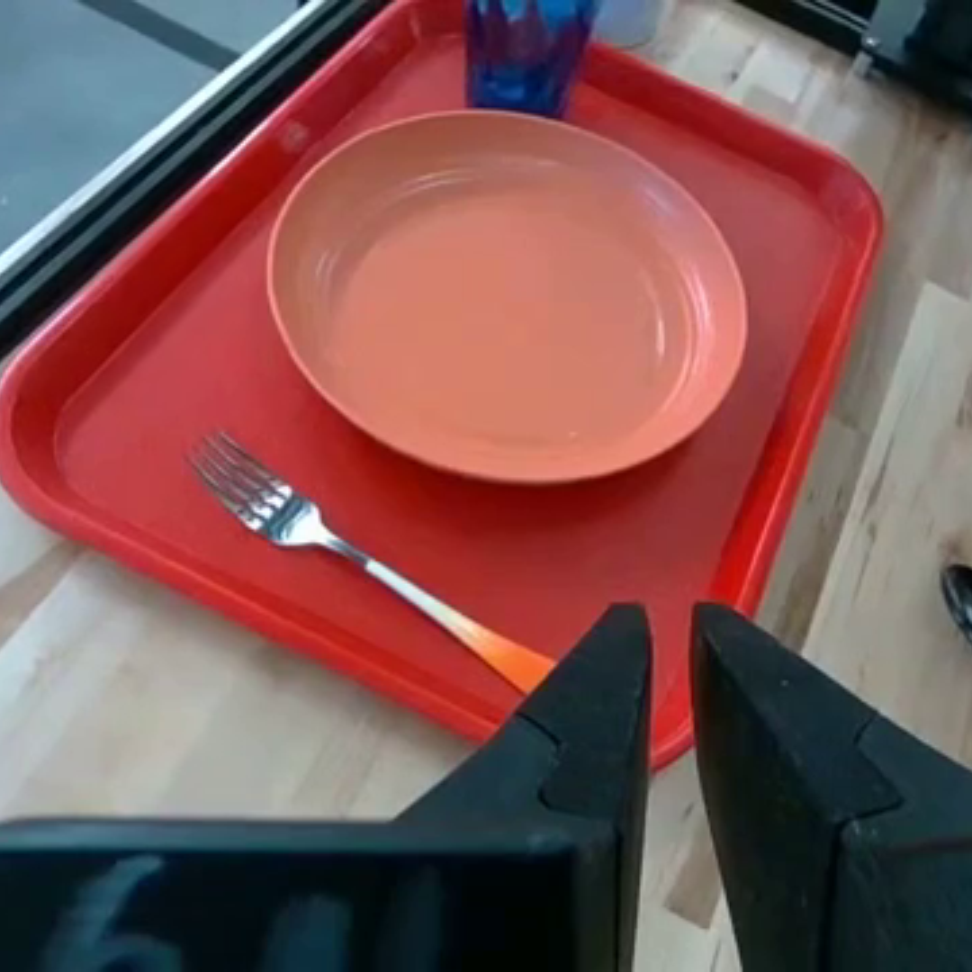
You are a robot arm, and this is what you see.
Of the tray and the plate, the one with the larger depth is the plate.
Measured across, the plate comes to 0.246 m.
